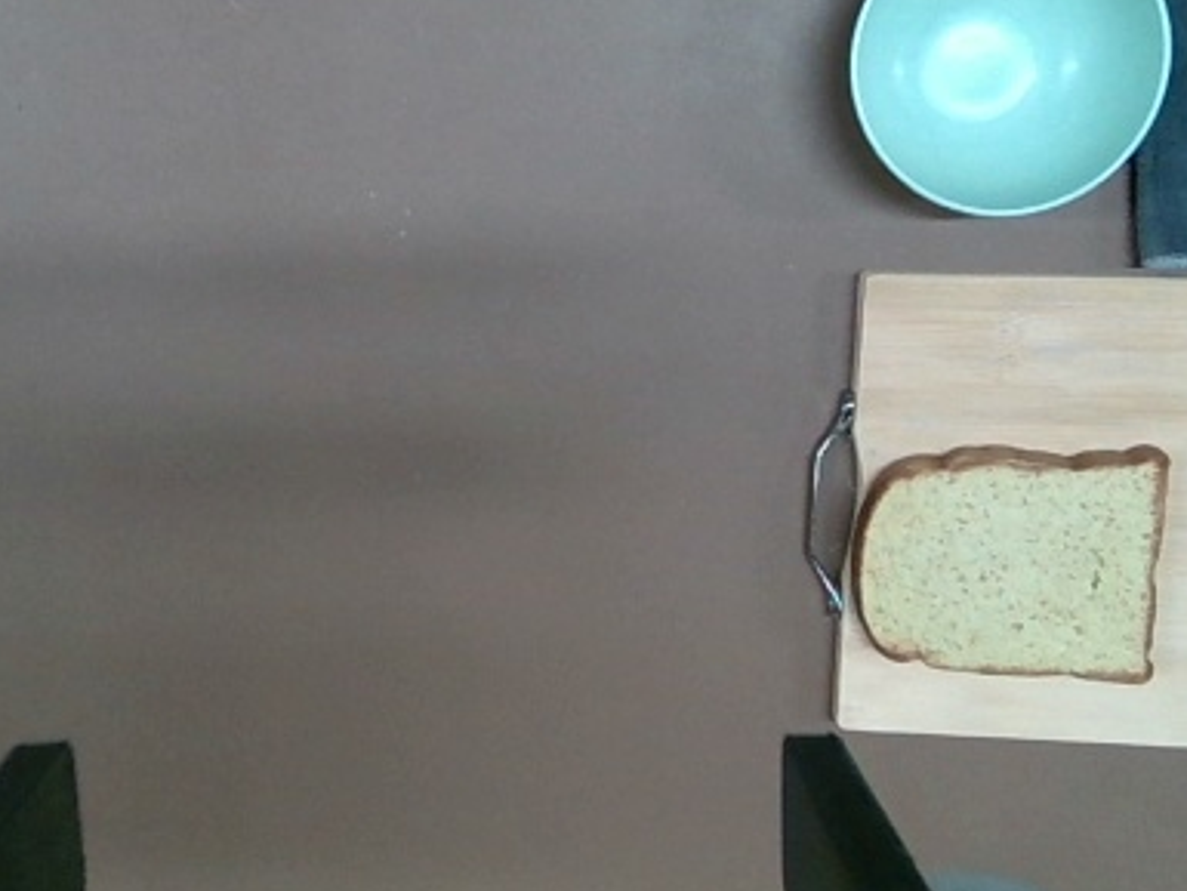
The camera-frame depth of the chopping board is twenty-three inches.
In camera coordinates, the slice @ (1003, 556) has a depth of twenty-two inches.
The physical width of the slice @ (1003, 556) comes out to five inches.
